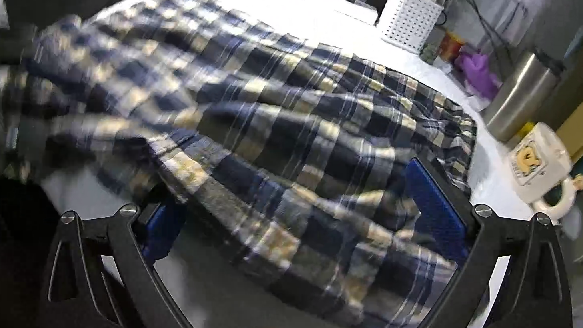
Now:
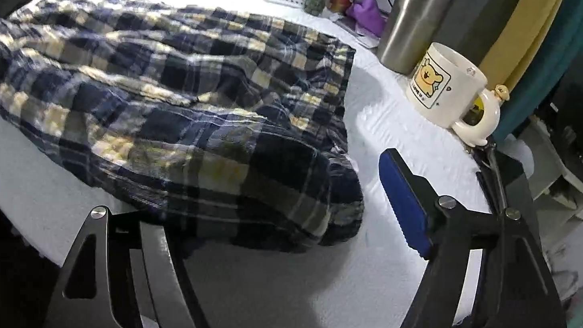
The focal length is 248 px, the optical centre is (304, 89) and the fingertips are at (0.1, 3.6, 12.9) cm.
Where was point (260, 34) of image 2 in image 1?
[404, 102]
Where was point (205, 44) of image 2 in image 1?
[363, 116]
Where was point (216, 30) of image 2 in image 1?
[367, 95]
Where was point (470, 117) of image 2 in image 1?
[549, 194]
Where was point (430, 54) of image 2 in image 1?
[534, 136]
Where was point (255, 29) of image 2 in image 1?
[397, 93]
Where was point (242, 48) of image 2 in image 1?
[396, 124]
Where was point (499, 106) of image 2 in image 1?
[574, 193]
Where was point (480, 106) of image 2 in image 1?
[560, 188]
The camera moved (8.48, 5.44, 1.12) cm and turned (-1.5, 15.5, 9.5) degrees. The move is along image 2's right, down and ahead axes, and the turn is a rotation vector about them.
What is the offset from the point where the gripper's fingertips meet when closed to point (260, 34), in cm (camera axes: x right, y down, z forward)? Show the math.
In image 1: (404, 102)
Lens distortion: too large to triangulate
Depth by eye ≈ 26.2 cm
Right of the camera ≈ -4.8 cm
Down from the camera ≈ -6.0 cm
Offset = (right, down, depth) - fingertips = (-4.8, -6.0, 26.2) - (0.1, 3.6, 12.9) = (-4.9, -9.6, 13.3) cm
Is that point where the fingertips would close? no
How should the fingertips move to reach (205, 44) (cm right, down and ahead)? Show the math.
In image 1: (363, 116)
Lens distortion: too large to triangulate
Depth by eye ≈ 20.8 cm
Right of the camera ≈ -9.0 cm
Down from the camera ≈ -4.1 cm
Offset = (right, down, depth) - fingertips = (-9.0, -4.1, 20.8) - (0.1, 3.6, 12.9) = (-9.1, -7.7, 7.9) cm
Is that point where the fingertips would close? no
